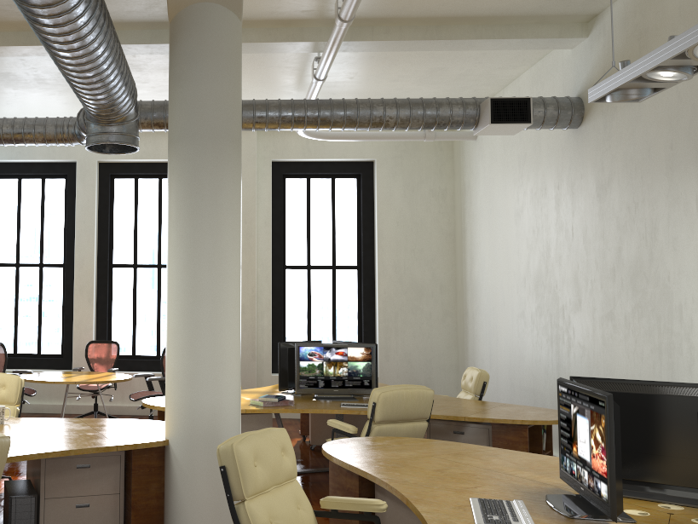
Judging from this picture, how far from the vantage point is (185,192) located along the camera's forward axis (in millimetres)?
4991

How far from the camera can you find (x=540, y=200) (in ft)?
30.0

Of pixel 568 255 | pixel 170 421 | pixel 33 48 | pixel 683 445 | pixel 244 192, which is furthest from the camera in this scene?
pixel 244 192

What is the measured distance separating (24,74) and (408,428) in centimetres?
596

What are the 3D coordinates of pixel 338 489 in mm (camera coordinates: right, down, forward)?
(-72, 1425, 4882)

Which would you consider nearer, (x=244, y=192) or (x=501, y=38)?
(x=501, y=38)

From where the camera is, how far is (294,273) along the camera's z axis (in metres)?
19.5

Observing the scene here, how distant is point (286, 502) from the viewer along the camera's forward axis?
3.72m

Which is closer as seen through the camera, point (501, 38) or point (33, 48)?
point (33, 48)

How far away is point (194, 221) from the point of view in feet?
16.3

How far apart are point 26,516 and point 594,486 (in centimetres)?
323

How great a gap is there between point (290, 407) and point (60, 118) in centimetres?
407

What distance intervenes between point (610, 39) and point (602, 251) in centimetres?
194

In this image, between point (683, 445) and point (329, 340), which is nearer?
point (683, 445)

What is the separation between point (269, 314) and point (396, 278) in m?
1.99

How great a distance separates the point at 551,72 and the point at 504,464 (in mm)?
5370

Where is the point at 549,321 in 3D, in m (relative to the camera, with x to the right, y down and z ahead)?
(2.09, 0.64, 8.93)

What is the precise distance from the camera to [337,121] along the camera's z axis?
777 cm

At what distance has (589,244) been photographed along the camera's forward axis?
26.4ft

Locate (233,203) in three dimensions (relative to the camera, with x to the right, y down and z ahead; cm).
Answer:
(-77, -40, 511)

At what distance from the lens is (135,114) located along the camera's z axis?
6732 mm

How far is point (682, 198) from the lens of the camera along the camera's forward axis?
260 inches

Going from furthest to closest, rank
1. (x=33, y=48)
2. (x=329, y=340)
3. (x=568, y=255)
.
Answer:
1. (x=329, y=340)
2. (x=568, y=255)
3. (x=33, y=48)
